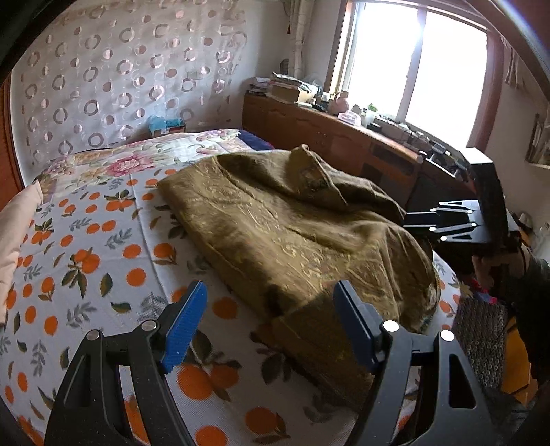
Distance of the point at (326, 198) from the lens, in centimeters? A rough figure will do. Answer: 27 cm
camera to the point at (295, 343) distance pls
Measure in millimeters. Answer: 136 mm
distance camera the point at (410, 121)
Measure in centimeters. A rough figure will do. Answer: 128 cm
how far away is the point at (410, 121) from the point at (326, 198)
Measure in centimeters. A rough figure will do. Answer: 171 cm
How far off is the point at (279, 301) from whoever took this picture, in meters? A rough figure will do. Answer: 0.15 m
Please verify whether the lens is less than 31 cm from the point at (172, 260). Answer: yep
